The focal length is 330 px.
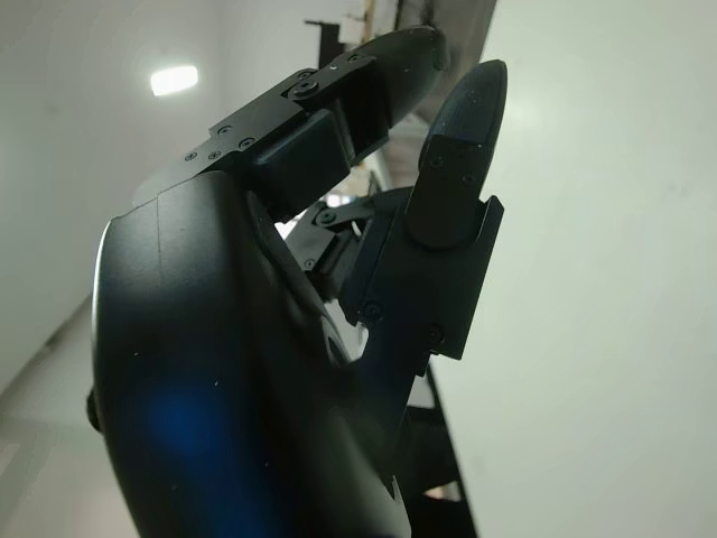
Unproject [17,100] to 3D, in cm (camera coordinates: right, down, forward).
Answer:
(-232.4, -111.7, 224.6)

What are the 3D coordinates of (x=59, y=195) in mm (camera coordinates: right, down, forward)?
(-2287, -510, 2596)

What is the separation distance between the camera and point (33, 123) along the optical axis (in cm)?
235.1

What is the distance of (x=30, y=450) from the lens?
7.994ft

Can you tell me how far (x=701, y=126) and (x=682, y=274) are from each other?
0.329ft

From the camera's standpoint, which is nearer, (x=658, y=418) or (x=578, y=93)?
(x=658, y=418)

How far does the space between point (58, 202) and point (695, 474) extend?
3537 millimetres

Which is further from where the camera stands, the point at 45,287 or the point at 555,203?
the point at 45,287

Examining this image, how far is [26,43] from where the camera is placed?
2178mm

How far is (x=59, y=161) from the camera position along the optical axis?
2527mm

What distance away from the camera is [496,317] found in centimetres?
49.5

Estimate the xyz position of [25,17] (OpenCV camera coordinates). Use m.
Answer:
(-2.196, -1.642, 2.126)

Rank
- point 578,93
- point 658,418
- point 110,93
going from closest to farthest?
point 658,418 → point 578,93 → point 110,93

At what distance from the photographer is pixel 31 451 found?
2.431 meters

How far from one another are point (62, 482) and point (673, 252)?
137.32 inches

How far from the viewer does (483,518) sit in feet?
1.719

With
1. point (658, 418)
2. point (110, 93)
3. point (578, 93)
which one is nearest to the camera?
point (658, 418)

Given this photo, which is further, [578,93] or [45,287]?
[45,287]

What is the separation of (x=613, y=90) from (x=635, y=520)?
35.8cm

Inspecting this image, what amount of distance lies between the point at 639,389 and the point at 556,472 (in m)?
0.154

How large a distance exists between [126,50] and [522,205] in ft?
10.783

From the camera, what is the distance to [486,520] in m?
0.510

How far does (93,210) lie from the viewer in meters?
2.770
